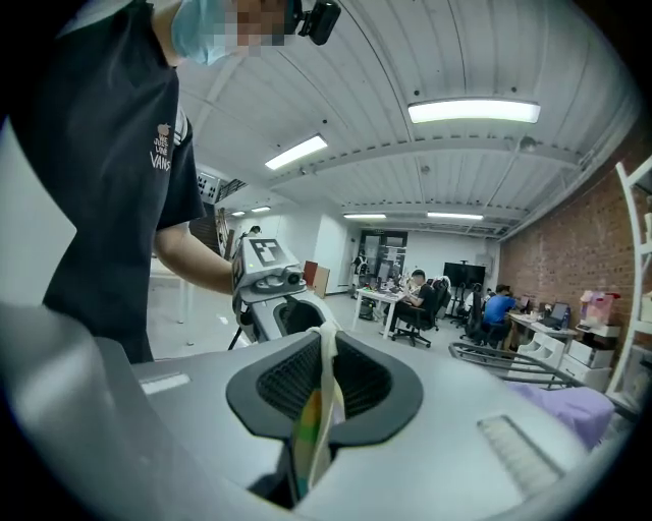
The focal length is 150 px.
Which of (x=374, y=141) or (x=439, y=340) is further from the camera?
(x=439, y=340)

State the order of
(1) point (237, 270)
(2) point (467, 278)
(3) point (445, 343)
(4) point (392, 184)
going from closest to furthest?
(1) point (237, 270) < (3) point (445, 343) < (4) point (392, 184) < (2) point (467, 278)

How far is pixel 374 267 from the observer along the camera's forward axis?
495.2 cm

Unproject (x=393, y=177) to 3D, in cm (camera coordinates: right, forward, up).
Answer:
(125.9, 263.6, 152.5)

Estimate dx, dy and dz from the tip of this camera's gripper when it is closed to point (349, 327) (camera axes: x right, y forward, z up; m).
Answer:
(0.397, 2.494, -1.213)

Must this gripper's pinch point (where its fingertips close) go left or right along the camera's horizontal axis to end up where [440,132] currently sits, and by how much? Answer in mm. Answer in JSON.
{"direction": "right", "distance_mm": 1397}

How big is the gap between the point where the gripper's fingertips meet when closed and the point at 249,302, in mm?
108

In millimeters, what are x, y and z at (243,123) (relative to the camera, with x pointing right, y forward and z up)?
(-1238, 1666, 1962)

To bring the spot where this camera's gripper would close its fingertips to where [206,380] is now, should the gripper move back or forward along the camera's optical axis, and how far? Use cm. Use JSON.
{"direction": "back", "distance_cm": 6.1}

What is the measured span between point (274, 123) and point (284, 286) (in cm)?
253.2

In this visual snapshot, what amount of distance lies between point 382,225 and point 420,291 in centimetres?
315.1

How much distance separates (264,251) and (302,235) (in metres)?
4.241

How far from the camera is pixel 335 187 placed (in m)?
3.530

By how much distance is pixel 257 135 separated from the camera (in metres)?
1.951

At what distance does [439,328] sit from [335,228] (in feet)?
12.751

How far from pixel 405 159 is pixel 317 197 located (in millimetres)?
2691

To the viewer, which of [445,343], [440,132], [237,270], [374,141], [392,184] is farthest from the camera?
[392,184]

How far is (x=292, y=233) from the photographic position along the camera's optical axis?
4575 mm

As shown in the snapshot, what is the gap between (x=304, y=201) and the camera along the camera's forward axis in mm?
4501

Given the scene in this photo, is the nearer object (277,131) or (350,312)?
(277,131)

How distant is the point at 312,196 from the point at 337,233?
53.41 inches

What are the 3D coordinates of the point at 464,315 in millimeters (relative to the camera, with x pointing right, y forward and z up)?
(3562, 3104, -1558)

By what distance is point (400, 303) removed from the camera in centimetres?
228.2

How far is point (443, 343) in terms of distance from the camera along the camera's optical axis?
2154 millimetres

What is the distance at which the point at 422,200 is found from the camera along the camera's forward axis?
3.195m

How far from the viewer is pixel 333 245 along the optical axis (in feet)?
15.409
